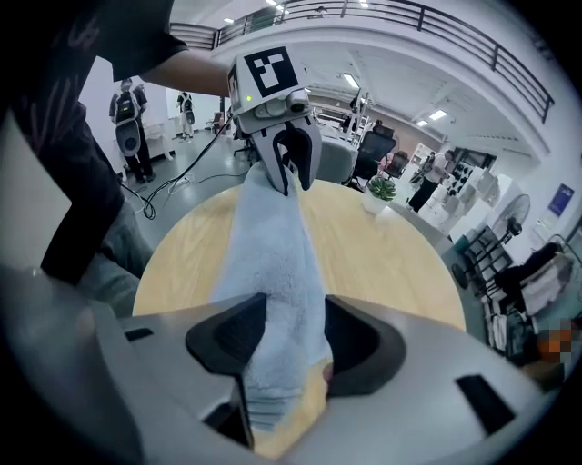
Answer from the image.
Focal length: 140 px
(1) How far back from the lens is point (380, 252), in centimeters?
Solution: The depth is 23.5 centimeters.
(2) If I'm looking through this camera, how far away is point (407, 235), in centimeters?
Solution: Estimated at 29.2 centimeters.
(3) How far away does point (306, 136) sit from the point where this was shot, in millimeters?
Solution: Looks like 187 millimeters.
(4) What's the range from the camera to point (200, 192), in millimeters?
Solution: 1512 millimeters or so.
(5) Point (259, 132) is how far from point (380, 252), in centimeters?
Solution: ~28.6 centimeters
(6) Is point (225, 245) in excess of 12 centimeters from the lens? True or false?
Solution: true
